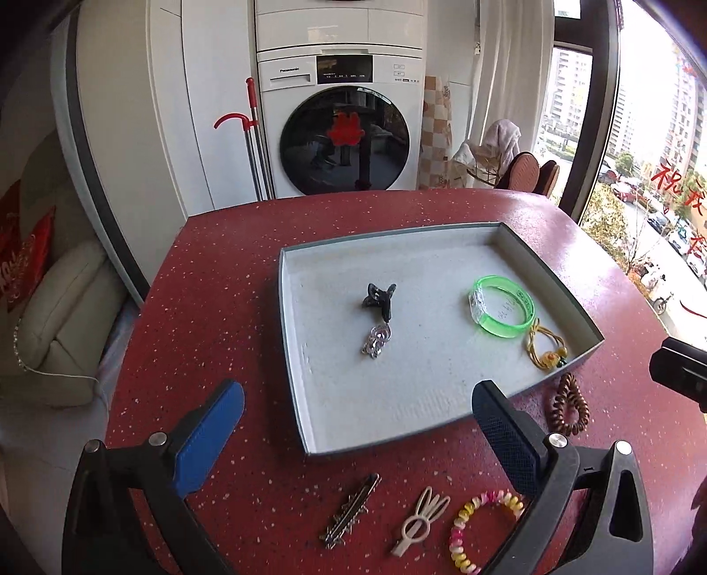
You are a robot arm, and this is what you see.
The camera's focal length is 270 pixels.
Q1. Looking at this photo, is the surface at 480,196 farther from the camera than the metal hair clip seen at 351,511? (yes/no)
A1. Yes

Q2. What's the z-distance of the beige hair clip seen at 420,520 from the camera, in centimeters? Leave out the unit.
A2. 13.4

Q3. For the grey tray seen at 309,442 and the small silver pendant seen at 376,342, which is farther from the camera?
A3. small silver pendant

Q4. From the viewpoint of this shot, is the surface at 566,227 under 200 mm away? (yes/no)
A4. No

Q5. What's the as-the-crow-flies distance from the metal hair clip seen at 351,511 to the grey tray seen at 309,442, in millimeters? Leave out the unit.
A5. 56

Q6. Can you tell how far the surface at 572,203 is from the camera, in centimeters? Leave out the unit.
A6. 73.1

